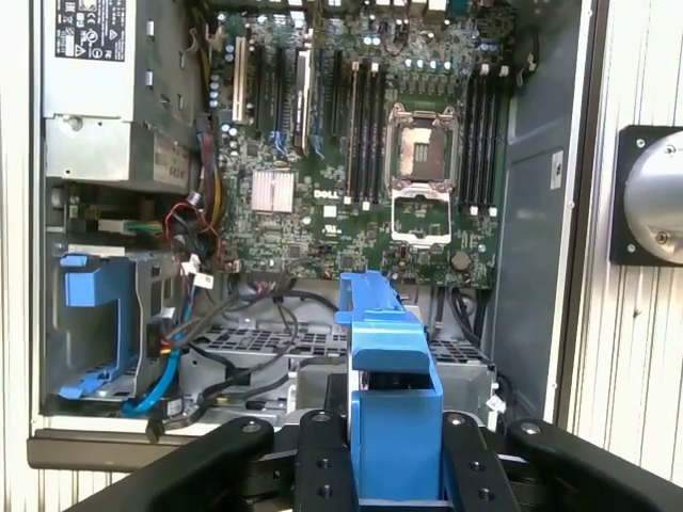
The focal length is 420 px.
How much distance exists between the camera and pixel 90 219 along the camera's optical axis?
0.352 meters

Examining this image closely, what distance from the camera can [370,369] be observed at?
100mm

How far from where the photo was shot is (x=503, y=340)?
17.17 inches

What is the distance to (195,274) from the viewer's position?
0.409 metres

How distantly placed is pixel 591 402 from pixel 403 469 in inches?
20.30

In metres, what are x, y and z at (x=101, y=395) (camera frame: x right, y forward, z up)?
(-0.198, 0.339, -0.112)

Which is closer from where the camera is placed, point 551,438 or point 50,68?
point 551,438

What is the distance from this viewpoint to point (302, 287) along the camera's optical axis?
1.549ft

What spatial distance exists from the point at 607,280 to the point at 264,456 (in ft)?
1.703

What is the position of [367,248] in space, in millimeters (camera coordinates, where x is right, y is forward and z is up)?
(26, 461, 12)

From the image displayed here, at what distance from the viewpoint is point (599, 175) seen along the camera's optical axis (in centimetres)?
48.5

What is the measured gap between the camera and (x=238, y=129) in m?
0.446

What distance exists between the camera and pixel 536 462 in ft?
0.315

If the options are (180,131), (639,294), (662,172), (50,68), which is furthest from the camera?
(639,294)

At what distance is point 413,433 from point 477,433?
16mm

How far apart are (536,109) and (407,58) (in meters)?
0.145

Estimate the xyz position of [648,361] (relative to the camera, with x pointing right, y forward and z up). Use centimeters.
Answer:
(37.0, 50.2, -12.4)

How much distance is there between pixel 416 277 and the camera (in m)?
0.465

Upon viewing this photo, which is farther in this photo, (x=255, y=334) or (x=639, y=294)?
(x=639, y=294)

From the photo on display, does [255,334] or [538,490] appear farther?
[255,334]

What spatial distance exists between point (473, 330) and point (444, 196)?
6.33 inches

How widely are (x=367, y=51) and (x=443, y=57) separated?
8.1 cm

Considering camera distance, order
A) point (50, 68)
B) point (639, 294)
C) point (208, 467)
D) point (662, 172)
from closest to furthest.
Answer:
point (208, 467) → point (50, 68) → point (662, 172) → point (639, 294)
